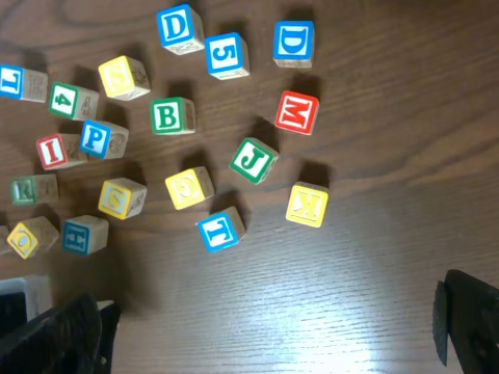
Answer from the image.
**Question:** Which way is the wooden cube at <34, 234> from the gripper, left or right?
**Answer:** left

**Question:** Checking alignment with the red-edged cube at <299, 105>: does the arm go left or right?
**Answer:** right

**Question:** Is 5.8 in more than the distance from the fingertips to the wooden block at <85, 228>?
**Answer:** nope

**Question:** In the direction the fingers point, how far is the wooden cube at <34, 234> ahead of the jaws, in inches? Number only.
**Answer:** 8.7

**Question:** How much more must the gripper move forward for its fingers to be level with the red-edged cube at <299, 105>, in inches? Number only.
**Answer:** 7.9

